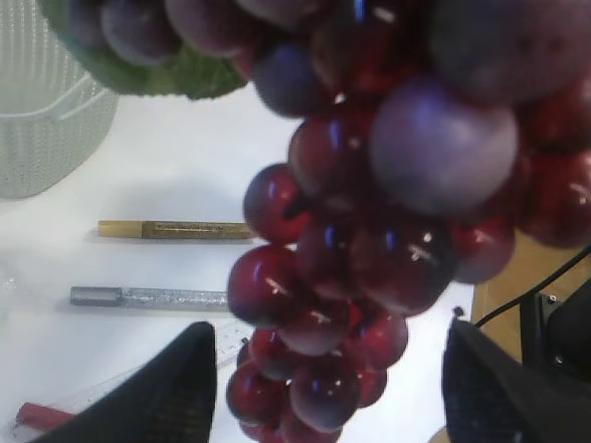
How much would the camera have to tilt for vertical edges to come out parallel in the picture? 43 deg
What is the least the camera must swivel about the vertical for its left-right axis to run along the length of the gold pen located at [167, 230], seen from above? 12 deg
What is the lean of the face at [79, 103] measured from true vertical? 0 deg
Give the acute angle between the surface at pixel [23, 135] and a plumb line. 11 deg
